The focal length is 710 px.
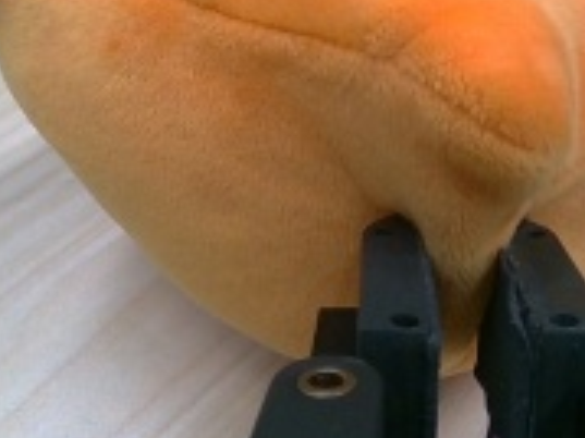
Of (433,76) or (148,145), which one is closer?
(433,76)

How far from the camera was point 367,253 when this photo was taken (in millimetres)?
92

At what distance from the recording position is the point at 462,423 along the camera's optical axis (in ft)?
0.48

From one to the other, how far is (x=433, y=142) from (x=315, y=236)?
26 mm

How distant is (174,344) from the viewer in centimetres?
16.4

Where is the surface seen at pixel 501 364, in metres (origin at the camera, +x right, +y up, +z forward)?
(0.026, -0.018, 0.085)

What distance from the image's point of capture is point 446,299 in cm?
9.6

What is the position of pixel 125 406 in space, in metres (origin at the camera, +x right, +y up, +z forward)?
(-0.034, -0.040, 0.155)

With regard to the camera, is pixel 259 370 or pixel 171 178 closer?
pixel 171 178

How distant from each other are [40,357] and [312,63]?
10.4cm

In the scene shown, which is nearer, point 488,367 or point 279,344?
point 488,367

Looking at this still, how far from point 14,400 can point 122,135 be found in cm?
7.7

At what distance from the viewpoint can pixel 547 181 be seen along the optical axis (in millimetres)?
86

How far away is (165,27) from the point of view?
0.10 m

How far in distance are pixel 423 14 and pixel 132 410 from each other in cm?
10.7

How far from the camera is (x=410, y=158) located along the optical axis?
8.9 centimetres

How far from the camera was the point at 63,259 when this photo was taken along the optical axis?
180 mm

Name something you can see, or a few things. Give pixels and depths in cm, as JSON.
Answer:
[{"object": "round orange plush toy", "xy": [354, 60], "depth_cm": 8.7}]
